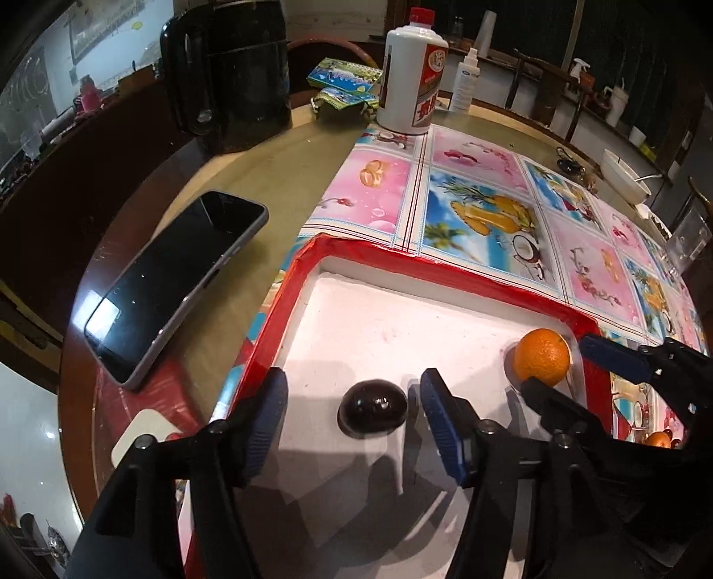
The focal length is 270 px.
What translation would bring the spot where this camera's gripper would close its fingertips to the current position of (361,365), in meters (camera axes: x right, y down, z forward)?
(0.004, -0.001, 0.009)

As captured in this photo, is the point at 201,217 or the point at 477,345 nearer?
the point at 477,345

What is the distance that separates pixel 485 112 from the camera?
1.627 ft

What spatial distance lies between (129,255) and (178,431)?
8.49 inches

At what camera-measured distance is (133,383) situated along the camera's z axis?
0.390 ft

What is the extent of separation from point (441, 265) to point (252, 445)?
0.12 m

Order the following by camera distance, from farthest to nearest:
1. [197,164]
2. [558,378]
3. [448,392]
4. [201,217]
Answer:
[197,164], [201,217], [558,378], [448,392]

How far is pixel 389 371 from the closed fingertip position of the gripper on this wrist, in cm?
2.0

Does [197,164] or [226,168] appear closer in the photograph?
[226,168]

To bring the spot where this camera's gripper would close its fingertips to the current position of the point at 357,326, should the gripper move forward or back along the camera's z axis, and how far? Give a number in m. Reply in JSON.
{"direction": "forward", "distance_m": 0.021}

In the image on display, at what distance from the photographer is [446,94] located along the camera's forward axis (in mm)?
557

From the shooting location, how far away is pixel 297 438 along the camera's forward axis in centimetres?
11.7

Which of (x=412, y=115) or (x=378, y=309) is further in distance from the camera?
(x=412, y=115)

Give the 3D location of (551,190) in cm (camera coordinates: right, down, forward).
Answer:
(27.3, -15.2, 28.5)

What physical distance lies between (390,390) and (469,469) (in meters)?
0.05

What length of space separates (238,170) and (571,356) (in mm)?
342

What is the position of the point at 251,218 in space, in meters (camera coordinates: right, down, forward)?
(-0.074, -0.060, 0.184)

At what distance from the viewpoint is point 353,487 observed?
0.347 feet

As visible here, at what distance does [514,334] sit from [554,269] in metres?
0.10

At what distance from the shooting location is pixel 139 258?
6.34 inches

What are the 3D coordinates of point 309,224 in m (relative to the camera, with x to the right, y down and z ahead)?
(-0.033, -0.057, 0.199)

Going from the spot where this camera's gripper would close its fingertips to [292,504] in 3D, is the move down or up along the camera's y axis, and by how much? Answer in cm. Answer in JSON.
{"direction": "down", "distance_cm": 5.9}

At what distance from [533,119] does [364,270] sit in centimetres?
144.4

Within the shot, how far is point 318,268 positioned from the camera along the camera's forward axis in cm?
15.9

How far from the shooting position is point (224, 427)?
73 millimetres

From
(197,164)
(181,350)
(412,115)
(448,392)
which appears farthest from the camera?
(197,164)

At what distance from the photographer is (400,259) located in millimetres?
145
